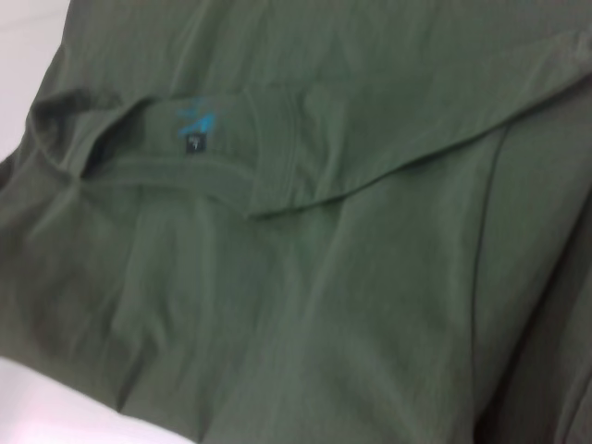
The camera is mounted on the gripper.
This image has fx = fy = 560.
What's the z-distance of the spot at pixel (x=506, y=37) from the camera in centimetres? 30.5 cm
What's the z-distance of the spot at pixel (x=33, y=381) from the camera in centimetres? 42.2 cm
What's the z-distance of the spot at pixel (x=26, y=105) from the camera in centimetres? 59.2 cm
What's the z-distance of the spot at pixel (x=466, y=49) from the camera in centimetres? 31.5 cm
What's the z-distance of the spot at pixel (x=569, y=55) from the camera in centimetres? 28.1 cm
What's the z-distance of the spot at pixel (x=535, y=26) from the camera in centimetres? 29.9 cm
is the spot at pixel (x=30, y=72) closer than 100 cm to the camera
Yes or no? yes
